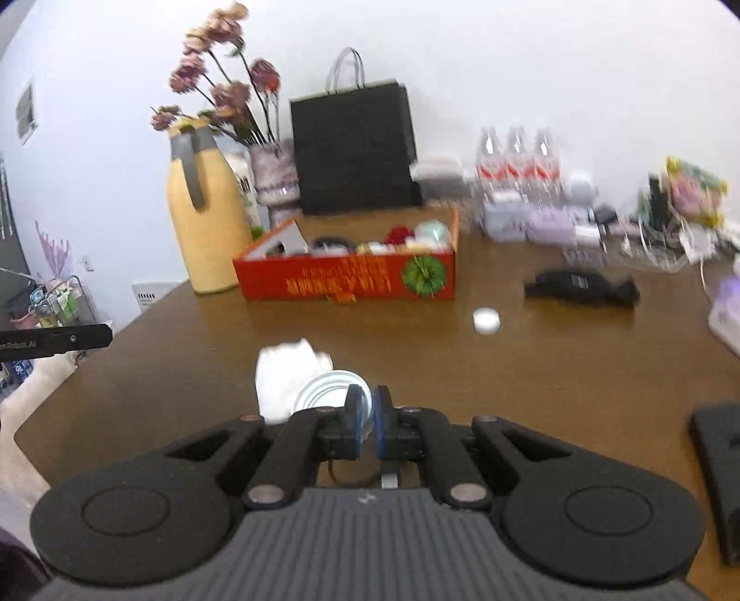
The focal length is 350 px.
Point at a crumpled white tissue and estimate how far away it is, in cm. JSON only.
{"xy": [287, 375], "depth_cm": 32.6}
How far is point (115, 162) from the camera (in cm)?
95.4
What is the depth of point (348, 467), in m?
0.243
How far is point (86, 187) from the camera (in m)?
1.061
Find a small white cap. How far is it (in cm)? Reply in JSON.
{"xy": [487, 320], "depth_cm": 37.4}
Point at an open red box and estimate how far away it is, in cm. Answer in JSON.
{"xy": [347, 278], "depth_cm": 46.0}
